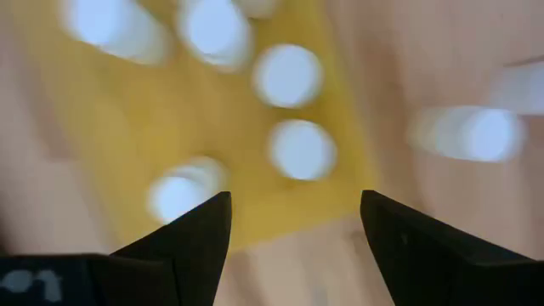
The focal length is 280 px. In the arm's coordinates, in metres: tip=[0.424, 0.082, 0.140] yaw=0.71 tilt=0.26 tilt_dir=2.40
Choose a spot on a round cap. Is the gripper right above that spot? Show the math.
Round cap: at (303, 150)
Where the gripper would land: (293, 176)
Offset right in the image ≈ 0.006 m
Offset up in the image ≈ 0.017 m
Image right, in the arm's axes = (cos(yaw), sin(yaw)) = (cos(0.71), sin(0.71)) = (0.758, 0.652)
Image up, in the arm's axes = (-sin(yaw), cos(yaw)) = (-0.652, 0.758)
Move = offset right · image right + offset up · image up = 0.006 · (0.758, 0.652) + 0.017 · (-0.652, 0.758) = (-0.007, 0.017) m
Target = tip + move = (0.424, 0.082) + (-0.007, 0.017) = (0.417, 0.099) m
Distance to move = √((-0.007)² + 0.017²) = 0.018 m
Lined up (within 0.02 m)? 0.018 < 0.02, so yes
